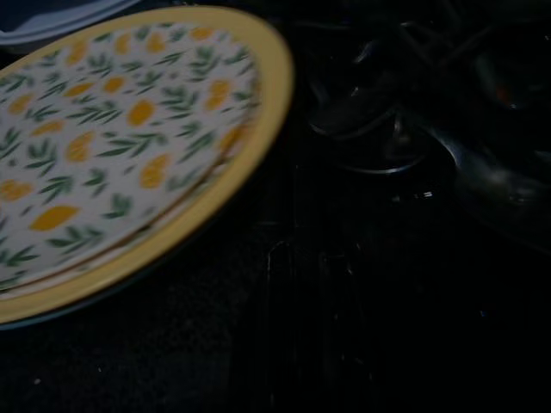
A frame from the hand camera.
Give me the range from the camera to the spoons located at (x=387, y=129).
I'd say 138mm.

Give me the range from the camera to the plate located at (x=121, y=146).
I'd say 163mm.

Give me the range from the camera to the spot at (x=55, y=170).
I'd say 162mm.

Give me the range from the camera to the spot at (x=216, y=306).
I'd say 113mm.

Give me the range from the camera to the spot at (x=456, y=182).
I'd say 121mm.

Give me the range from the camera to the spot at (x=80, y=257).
I'd say 123mm.

